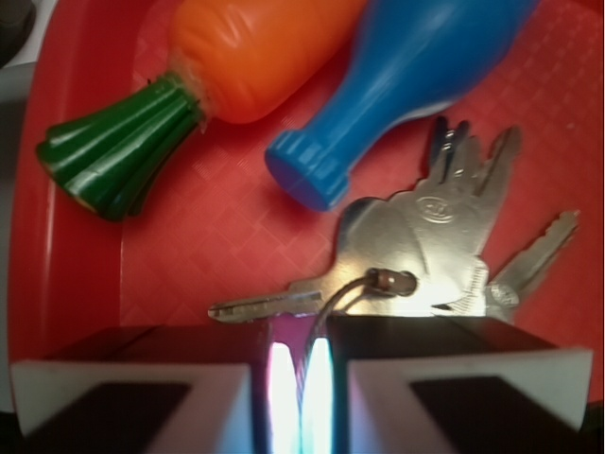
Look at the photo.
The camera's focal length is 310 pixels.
Operator: Let me know the depth of the surface at (85, 225).
Robot: 68mm.
Operator: Give the pixel coordinates of a toy carrot.
Robot: (227, 66)
Operator: how far away is the blue bottle-shaped toy at (417, 84) from the camera in this shot
Robot: 60mm.
Operator: What's the range from the camera to the silver keys at (424, 247)?
Robot: 74mm.
Operator: Can you tell if the surface at (201, 218) is more than 40mm away from the camera? True or false?
Robot: True.
